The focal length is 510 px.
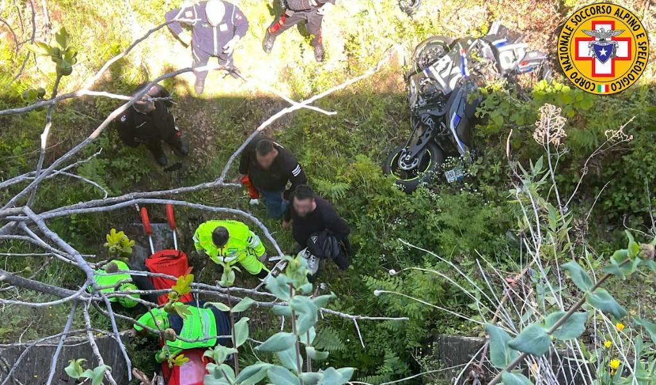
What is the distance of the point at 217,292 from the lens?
2215 millimetres

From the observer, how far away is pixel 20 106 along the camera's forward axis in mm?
6734

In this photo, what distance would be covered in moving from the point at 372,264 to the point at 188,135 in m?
3.06

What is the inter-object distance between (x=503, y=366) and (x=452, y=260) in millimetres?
4603

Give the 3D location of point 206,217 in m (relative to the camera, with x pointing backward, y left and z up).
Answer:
(-6.76, 1.62, -0.33)

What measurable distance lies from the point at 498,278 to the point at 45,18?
6800mm

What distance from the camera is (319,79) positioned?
274 inches

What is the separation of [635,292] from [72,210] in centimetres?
464

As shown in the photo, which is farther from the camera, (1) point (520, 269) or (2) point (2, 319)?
(2) point (2, 319)

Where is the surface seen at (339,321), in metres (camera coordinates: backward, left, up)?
(-6.13, -0.14, -1.55)

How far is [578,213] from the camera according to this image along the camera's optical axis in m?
5.95

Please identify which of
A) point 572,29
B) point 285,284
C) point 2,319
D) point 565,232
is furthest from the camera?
point 572,29

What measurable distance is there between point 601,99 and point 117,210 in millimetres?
6271

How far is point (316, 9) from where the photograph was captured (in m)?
6.66

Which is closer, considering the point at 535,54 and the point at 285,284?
the point at 285,284

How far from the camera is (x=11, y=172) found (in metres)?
6.71

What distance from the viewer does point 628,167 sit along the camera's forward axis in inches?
219

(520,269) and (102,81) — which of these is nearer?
(520,269)

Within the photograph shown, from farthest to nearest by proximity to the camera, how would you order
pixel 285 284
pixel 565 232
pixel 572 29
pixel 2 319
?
1. pixel 572 29
2. pixel 2 319
3. pixel 565 232
4. pixel 285 284

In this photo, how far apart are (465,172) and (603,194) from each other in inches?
62.9

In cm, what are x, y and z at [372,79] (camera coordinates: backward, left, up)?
(-693, -61, 155)

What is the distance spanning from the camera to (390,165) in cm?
666

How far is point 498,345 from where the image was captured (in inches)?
52.0
